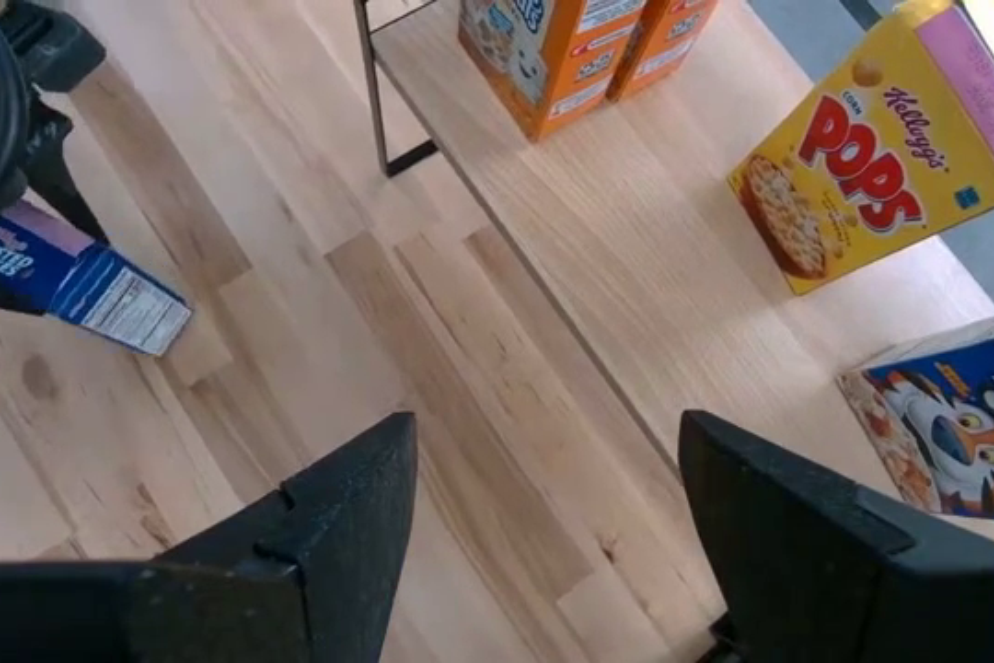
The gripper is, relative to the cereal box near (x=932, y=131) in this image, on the left.
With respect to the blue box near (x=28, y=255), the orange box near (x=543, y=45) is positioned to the right in the frame.
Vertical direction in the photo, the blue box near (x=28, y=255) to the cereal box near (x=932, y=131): up.
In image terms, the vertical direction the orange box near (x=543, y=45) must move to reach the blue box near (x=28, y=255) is down.
